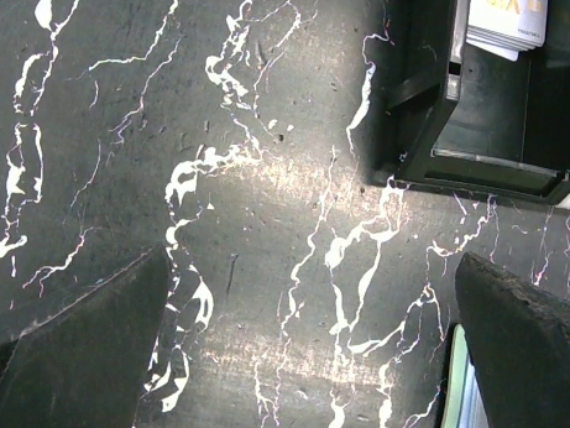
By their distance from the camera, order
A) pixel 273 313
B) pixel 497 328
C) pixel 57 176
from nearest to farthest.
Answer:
pixel 497 328
pixel 57 176
pixel 273 313

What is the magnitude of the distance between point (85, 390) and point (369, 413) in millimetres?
257

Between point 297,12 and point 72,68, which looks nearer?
point 72,68

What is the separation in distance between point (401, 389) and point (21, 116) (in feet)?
0.94

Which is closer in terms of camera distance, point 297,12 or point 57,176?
point 57,176

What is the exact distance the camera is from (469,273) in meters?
0.13

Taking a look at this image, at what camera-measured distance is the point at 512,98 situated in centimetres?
34.0

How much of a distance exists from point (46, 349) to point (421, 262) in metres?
0.28

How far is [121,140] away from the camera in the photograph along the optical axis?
0.951ft

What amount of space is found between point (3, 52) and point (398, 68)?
241mm

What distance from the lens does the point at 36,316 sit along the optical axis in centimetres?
9.3

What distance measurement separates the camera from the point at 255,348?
0.30 metres

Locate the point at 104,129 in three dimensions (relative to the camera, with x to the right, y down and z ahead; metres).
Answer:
(-0.105, -0.050, 0.288)

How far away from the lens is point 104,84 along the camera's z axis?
0.945 feet

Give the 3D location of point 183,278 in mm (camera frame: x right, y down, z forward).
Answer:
(-60, 39, 297)

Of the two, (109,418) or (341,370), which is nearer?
(109,418)

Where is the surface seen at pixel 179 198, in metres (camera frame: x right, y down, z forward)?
(-0.063, -0.009, 0.296)

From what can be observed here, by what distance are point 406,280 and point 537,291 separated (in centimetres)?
22.7

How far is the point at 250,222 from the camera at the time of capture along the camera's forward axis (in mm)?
304

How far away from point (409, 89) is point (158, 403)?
0.789 ft

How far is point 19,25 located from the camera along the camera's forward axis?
0.28 metres

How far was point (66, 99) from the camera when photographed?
0.28 meters

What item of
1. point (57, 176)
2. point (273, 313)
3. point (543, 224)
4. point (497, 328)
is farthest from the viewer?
point (543, 224)
